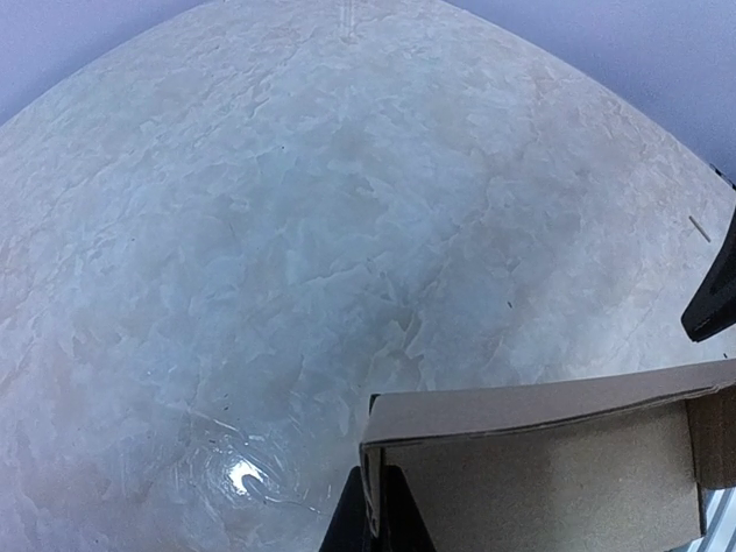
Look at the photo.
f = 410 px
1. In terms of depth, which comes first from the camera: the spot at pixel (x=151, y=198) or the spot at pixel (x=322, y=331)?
spot at pixel (x=322, y=331)
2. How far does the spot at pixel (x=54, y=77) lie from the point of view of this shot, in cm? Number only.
35.8
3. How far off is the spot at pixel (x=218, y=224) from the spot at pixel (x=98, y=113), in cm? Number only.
21.6
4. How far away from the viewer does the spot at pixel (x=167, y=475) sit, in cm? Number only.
18.6
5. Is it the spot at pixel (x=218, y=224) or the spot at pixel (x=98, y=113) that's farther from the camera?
spot at pixel (x=98, y=113)
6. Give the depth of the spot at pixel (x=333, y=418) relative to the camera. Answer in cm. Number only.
20.8
